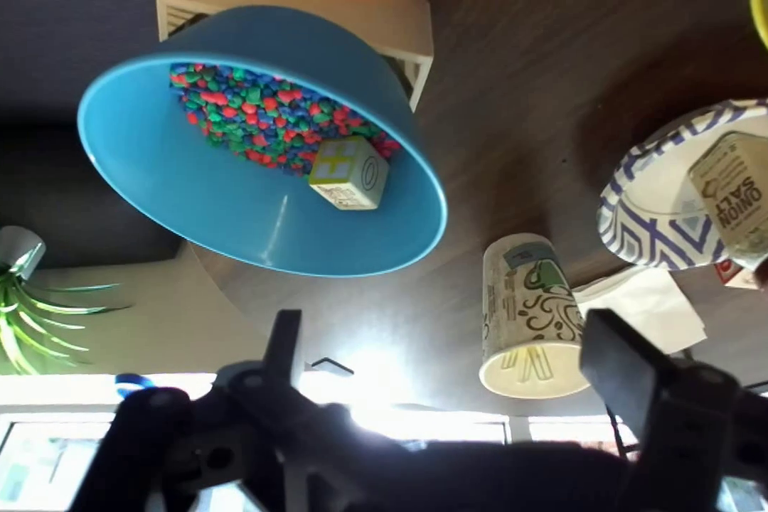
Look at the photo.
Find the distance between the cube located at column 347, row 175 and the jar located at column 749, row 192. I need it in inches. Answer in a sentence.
The cube located at column 347, row 175 and the jar located at column 749, row 192 are 9.9 inches apart.
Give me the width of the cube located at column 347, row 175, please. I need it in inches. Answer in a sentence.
The width of the cube located at column 347, row 175 is 1.6 inches.
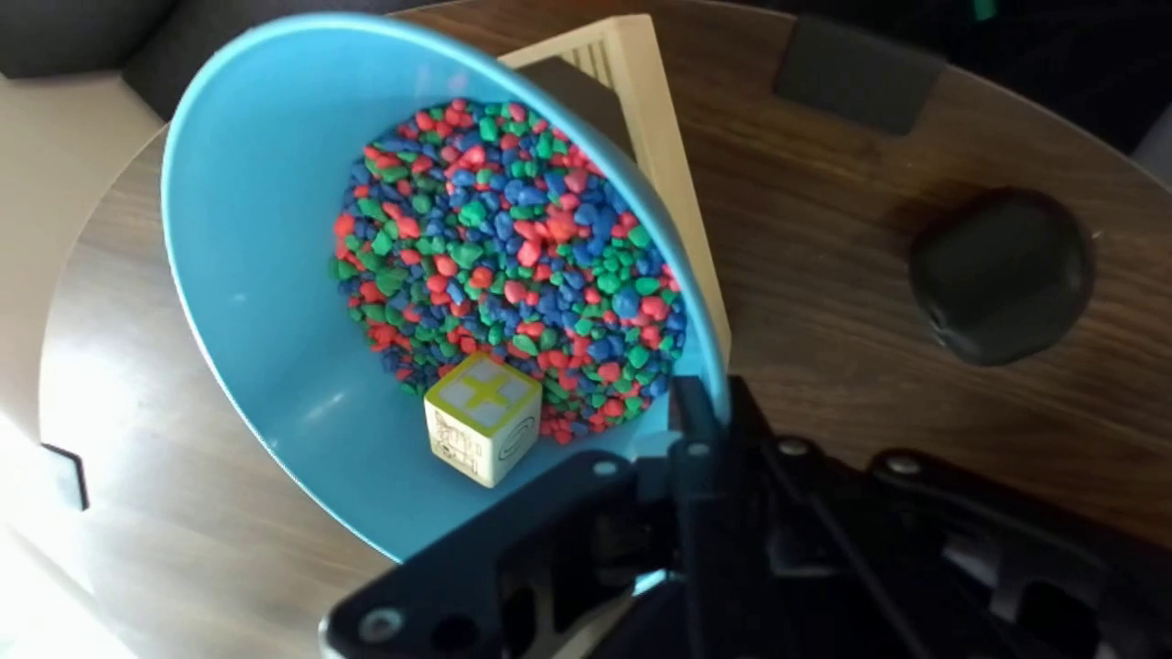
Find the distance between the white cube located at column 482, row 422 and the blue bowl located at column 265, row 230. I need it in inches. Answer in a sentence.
The white cube located at column 482, row 422 and the blue bowl located at column 265, row 230 are 3.6 inches apart.
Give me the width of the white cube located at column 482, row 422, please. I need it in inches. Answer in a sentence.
The width of the white cube located at column 482, row 422 is 1.6 inches.
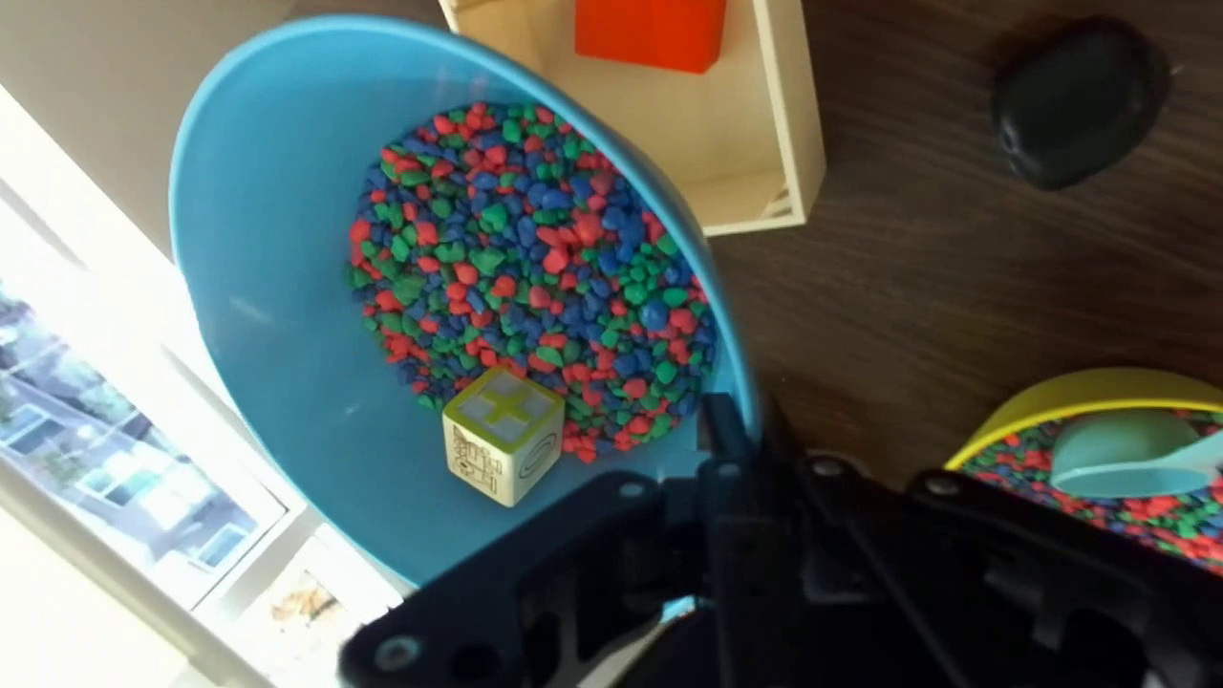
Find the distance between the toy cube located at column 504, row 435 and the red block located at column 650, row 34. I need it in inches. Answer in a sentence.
The toy cube located at column 504, row 435 and the red block located at column 650, row 34 are 7.4 inches apart.
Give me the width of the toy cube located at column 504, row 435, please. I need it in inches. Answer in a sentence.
The width of the toy cube located at column 504, row 435 is 1.6 inches.
